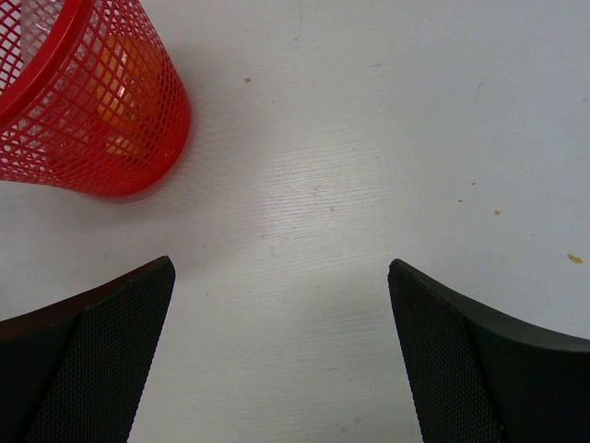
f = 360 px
forward distance from the gripper tips along the approach axis to the bin seen at (55, 138) - 116 mm
gripper lateral delta to the bin seen at (55, 138) - left by 156 mm
